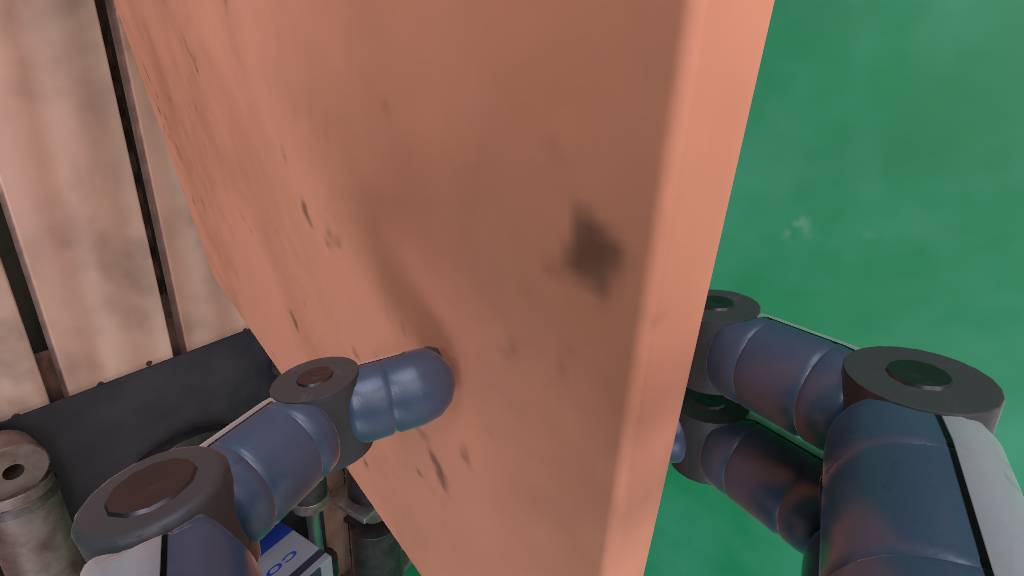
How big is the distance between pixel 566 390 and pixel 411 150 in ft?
0.187

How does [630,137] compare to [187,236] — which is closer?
[630,137]

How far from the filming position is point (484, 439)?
0.388 feet

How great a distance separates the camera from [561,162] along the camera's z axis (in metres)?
0.068

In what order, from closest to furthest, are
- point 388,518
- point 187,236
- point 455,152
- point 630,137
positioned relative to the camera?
point 630,137 → point 455,152 → point 388,518 → point 187,236

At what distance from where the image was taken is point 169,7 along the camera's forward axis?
0.732ft

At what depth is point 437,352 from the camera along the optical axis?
0.120 metres

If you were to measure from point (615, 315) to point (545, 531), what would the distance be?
66mm

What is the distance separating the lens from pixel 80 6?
409mm

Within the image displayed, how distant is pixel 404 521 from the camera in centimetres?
21.0

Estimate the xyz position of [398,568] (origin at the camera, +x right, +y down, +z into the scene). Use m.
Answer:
(-0.214, 0.528, 0.903)

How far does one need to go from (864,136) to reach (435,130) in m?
0.516

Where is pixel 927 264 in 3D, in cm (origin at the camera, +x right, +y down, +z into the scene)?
(39.6, -2.2, 45.8)

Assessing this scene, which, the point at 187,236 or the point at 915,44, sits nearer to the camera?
the point at 915,44

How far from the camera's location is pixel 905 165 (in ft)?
1.460

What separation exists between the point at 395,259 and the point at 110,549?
0.076 metres

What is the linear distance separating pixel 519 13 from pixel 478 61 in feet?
0.037

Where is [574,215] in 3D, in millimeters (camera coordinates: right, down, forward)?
(9, -10, 69)

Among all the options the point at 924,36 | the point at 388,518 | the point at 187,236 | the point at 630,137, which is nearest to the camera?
the point at 630,137

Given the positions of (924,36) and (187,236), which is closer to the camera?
(924,36)

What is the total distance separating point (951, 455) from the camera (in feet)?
0.172

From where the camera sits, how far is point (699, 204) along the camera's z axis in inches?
2.46

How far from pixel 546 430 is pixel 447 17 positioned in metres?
0.075
